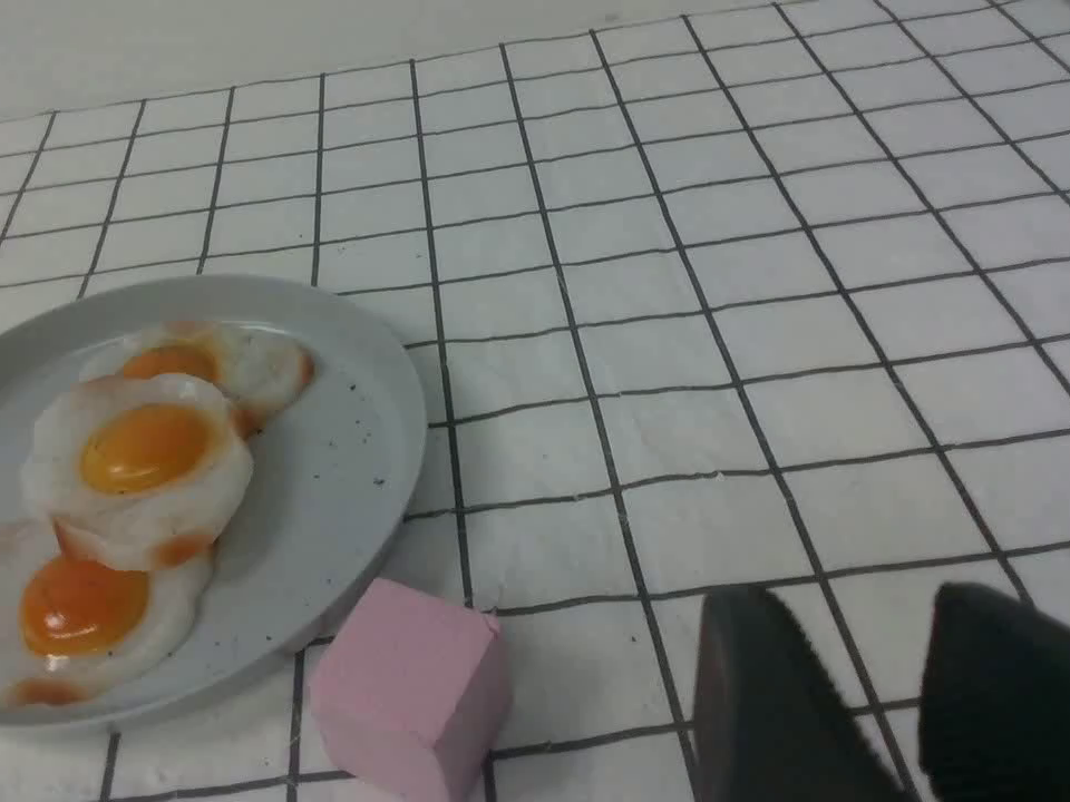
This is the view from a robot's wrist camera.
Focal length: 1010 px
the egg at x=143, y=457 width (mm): 74
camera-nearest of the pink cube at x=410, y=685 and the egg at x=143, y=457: pink cube
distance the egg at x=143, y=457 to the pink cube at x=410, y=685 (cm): 13
